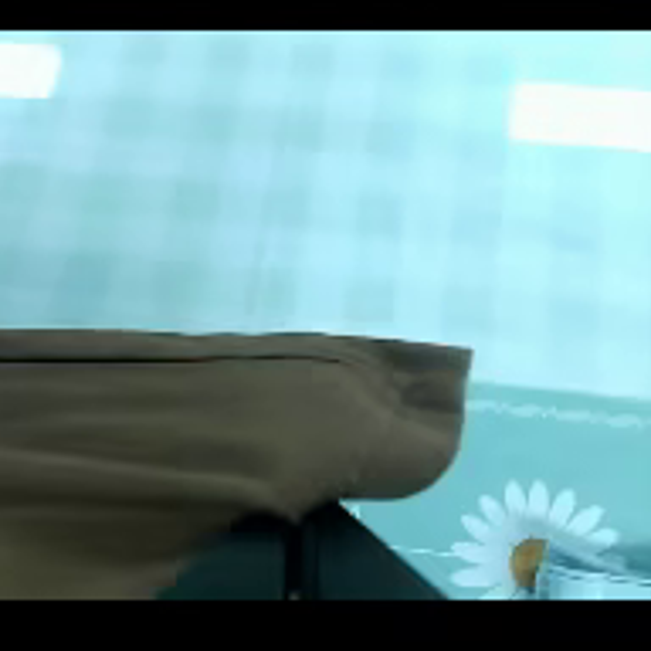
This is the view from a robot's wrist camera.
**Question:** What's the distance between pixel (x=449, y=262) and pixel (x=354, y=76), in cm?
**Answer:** 20.6

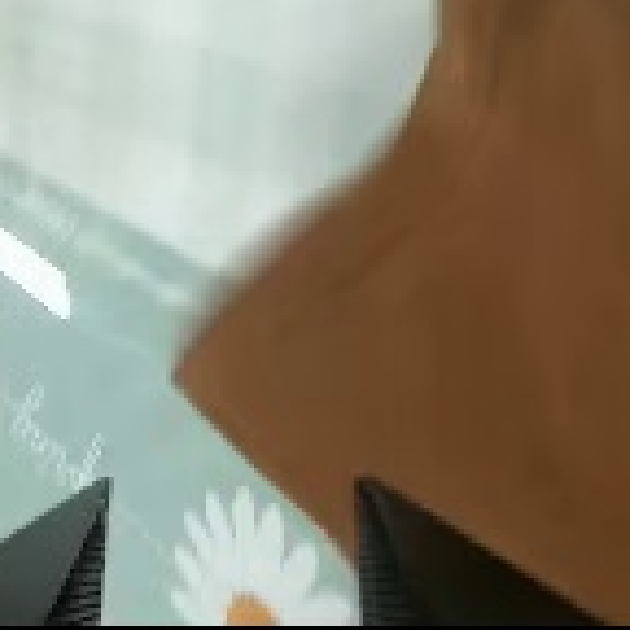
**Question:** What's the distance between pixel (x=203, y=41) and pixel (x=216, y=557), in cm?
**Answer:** 19.2

